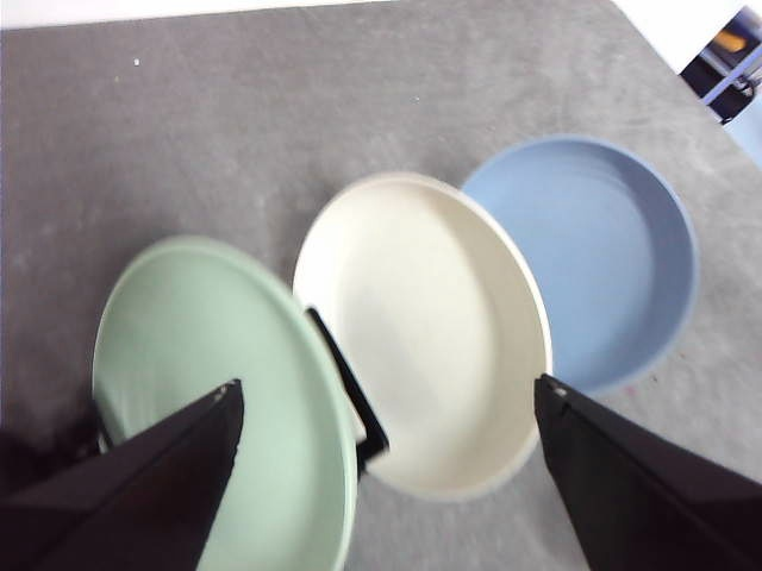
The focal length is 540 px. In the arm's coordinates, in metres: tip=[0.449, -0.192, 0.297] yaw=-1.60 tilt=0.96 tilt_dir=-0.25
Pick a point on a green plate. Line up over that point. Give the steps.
Green plate: pixel (204, 345)
Spot straight below the gripper: (284, 518)
Gap right in the image ≈ -0.054 m
Gap up in the image ≈ 0.083 m
Image right, in the arm's axes = (cos(yaw), sin(yaw)) = (cos(-1.60), sin(-1.60)) = (-0.029, -1.000)
Image up, in the arm's axes = (-sin(yaw), cos(yaw)) = (1.000, -0.029)
Move = gap right × image right + gap up × image up = -0.054 × (-0.029, -1.000) + 0.083 × (1.000, -0.029) = (0.085, 0.052) m
Goal = tip + move = (0.449, -0.192) + (0.085, 0.052) = (0.534, -0.140) m
Length of the move = √(0.085² + 0.052²) = 0.100 m
Lined up already (within 0.02 m)? 0.100 ≥ 0.02, so no
